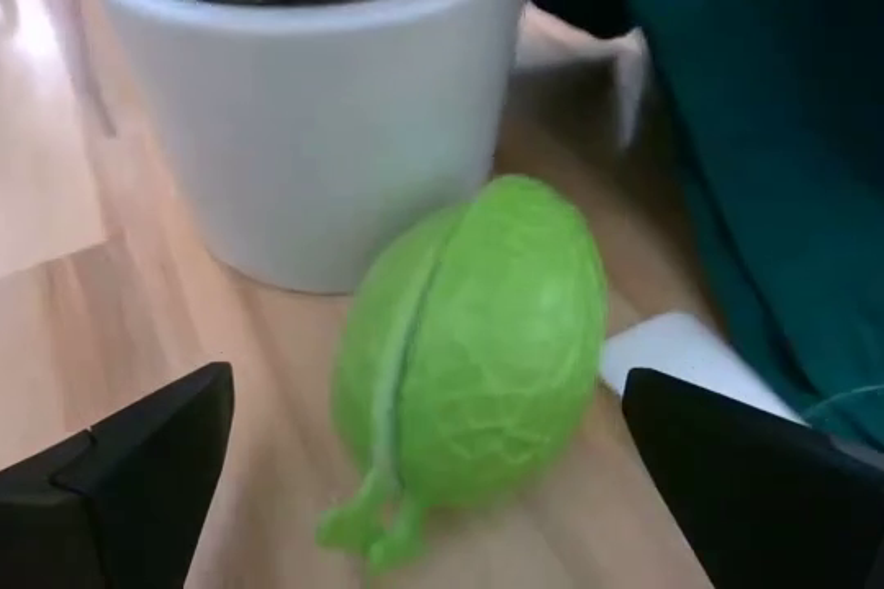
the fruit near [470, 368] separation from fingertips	2.3cm
